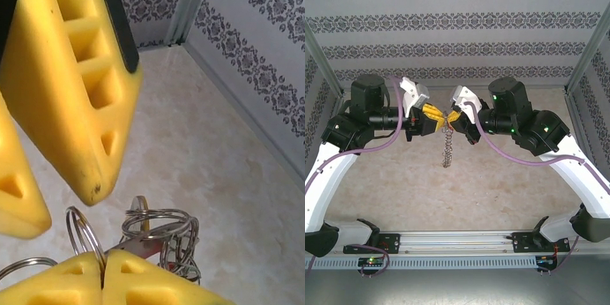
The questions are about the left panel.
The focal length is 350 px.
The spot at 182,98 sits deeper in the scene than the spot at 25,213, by 69.2 cm.
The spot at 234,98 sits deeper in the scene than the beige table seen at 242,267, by 24.5 cm.
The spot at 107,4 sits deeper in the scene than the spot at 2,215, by 2.1 cm.
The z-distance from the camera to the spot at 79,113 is 8.6 cm.
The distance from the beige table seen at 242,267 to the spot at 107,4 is 54.2 cm.
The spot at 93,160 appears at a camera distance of 8.9 cm.
